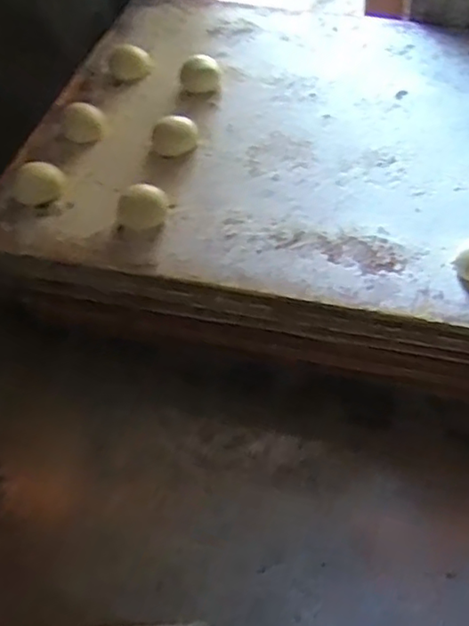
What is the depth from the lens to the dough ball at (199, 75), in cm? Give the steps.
Edges: (179, 75), (220, 75)
Physical size across the view ≈ 4.4 cm
Size in the image = 220 − 179 = 41 px
Focal length ≈ 630 px
Distance from the camera = focal length × physical size ÷ size in the image = 630 × 4.4 ÷ 41 = 67.6 cm
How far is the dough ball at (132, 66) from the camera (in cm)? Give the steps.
Edges: (107, 63), (151, 63)
Physical size across the view ≈ 4.8 cm
Size in the image = 151 − 107 = 44 px
Distance from the camera = focal length × physical size ÷ size in the image = 630 × 4.8 ÷ 44 = 68.7 cm
